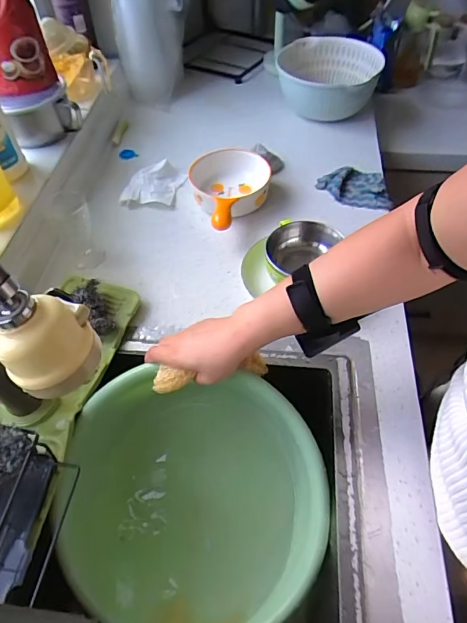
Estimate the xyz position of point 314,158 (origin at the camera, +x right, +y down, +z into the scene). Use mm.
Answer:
(175, -329, 931)

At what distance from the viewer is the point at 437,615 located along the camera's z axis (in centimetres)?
41.5

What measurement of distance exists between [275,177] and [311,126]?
0.22 metres

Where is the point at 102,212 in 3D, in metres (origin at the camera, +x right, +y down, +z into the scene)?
(-0.232, -0.176, 0.766)

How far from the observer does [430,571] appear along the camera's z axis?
1.431ft

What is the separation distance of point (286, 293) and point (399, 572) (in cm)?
30.3

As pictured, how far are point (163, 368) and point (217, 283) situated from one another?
8.21 inches

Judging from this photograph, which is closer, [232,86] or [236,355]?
[236,355]

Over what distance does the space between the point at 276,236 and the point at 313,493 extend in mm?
367

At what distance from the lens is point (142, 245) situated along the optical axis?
749 millimetres

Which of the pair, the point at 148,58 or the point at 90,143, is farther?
the point at 148,58

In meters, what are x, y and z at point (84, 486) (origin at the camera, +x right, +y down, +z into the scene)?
(-0.206, 0.241, 0.598)

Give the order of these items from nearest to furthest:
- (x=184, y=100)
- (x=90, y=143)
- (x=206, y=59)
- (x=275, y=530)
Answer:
1. (x=275, y=530)
2. (x=90, y=143)
3. (x=184, y=100)
4. (x=206, y=59)

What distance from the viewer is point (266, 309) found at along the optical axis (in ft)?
1.49

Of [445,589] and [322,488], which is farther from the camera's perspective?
[322,488]

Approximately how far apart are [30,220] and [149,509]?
1.531 ft

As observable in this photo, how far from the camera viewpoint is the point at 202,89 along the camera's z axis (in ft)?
3.53

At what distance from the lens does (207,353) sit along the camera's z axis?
47.8cm

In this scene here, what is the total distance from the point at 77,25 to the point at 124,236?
19.15 inches

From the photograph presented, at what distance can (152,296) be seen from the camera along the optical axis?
26.56 inches

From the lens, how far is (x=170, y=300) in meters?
0.67

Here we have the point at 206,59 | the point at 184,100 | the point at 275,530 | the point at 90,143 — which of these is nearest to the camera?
the point at 275,530

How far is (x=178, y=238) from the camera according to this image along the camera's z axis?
764 millimetres
